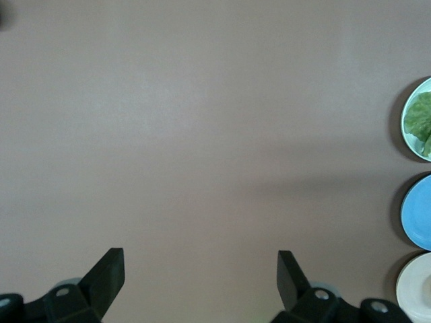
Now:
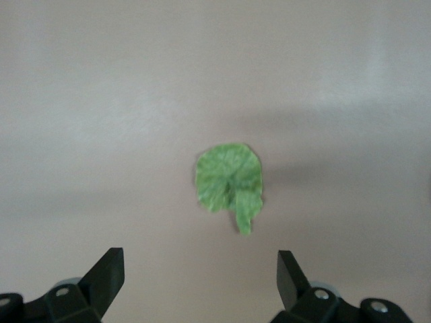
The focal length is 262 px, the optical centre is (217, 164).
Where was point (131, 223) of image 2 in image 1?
[175, 144]
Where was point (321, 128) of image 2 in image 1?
[305, 80]
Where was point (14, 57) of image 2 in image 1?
[107, 33]
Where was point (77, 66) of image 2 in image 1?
[146, 38]
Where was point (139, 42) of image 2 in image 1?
[185, 23]
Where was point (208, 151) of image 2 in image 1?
[228, 95]
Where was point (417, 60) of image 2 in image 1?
[371, 34]
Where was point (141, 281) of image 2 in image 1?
[180, 187]
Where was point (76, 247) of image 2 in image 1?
[138, 161]
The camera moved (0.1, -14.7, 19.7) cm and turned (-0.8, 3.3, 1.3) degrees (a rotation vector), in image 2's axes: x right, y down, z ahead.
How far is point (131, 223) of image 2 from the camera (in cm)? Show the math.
In image 1: (175, 144)
Lens distortion: small
With the camera's turn undone = (175, 144) rotated by (0.8, -3.3, -1.3) degrees = (159, 141)
Parallax in y = 141 − 223 = -82 px
Pixels from centre = 141 − 164 = -23 px
Depth = (focal length × move down − pixels from centre × move ahead) / parallax = (262 × (-14.7) − (-23) × 19.7) / (-82) = (-3851.4 − (-453.1)) / (-82) = -3398.3 / (-82) = 41.4 cm
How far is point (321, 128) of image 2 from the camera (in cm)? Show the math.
In image 1: (305, 80)
Lens distortion: small
With the camera's turn undone = (305, 80) rotated by (0.8, -3.3, -1.3) degrees = (287, 76)
Parallax in y = 76 − 128 = -52 px
Pixels from centre = 76 − 164 = -88 px
Depth = (focal length × move down − pixels from centre × move ahead) / parallax = (262 × (-14.7) − (-88) × 19.7) / (-52) = (-3851.4 − (-1733.6)) / (-52) = -2117.8 / (-52) = 40.7 cm
